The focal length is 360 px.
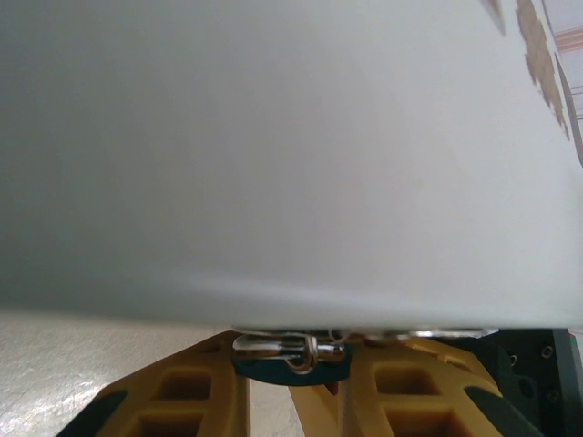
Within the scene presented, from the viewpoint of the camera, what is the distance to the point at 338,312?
0.062m

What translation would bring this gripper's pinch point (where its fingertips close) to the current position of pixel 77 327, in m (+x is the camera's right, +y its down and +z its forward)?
(-0.076, 0.005, 0.032)

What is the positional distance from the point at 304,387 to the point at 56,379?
0.339 ft

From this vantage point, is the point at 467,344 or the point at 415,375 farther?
the point at 467,344

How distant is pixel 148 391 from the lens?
64 mm

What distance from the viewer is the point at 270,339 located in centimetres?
7.2

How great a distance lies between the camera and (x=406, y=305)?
0.211 ft

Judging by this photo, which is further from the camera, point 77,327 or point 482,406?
point 77,327

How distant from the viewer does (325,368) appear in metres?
0.072

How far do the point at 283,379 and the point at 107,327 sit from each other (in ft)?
0.308

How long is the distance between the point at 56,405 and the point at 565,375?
0.175 m

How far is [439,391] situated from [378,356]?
0.015 m

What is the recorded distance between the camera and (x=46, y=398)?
11.9cm

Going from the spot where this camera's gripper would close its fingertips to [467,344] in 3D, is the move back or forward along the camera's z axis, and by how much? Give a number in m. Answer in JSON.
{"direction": "forward", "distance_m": 0.030}

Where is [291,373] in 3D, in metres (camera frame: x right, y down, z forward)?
(0.001, 0.031, 0.070)

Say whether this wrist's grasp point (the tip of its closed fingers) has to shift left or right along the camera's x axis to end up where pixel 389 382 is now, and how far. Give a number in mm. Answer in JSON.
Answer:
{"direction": "right", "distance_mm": 19}

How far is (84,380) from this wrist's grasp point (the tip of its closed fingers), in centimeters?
8.6

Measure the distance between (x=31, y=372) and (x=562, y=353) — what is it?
0.598ft

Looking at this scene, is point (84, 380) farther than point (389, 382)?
Yes

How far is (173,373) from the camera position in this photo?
6.9cm

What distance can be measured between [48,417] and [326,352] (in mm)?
107

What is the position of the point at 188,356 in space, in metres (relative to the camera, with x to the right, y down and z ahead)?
(-0.021, 0.030, 0.075)

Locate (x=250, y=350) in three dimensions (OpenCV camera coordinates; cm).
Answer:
(-0.8, 2.8, 7.3)

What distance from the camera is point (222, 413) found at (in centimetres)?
5.9

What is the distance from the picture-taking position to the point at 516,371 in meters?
0.127
